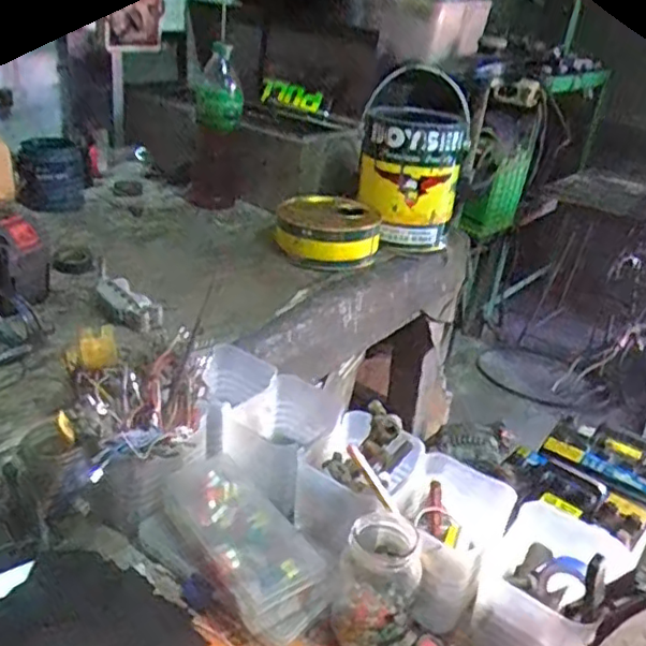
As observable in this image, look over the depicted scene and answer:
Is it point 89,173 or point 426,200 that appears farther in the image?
point 89,173

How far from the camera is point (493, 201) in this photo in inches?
65.55

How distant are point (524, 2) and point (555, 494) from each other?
172.0 cm

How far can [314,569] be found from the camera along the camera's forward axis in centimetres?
52.1

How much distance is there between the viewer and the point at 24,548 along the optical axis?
0.560m

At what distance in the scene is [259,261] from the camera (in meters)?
0.976

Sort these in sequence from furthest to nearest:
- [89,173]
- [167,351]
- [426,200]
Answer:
[89,173] → [426,200] → [167,351]

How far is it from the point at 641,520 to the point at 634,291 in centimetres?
78.1

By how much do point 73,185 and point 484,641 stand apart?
95.0 centimetres

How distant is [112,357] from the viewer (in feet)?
1.909

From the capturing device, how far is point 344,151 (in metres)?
1.177

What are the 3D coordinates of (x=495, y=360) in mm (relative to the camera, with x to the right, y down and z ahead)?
(499, 107, 1926)

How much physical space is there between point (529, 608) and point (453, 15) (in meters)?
1.088

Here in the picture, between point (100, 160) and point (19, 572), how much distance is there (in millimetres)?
855

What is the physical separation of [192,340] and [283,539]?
0.197 meters

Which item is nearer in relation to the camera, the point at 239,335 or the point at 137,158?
the point at 239,335

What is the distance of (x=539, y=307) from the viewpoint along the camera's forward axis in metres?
2.019

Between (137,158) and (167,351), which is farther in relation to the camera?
(137,158)

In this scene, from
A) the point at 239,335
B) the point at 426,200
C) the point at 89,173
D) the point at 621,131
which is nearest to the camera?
the point at 239,335

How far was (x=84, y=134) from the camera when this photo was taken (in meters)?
1.158

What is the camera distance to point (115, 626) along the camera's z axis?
20.06 inches

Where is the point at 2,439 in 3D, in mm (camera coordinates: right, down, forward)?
(-282, 103, 586)

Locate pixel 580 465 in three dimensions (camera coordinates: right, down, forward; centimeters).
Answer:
(47.1, 26.1, 121.8)
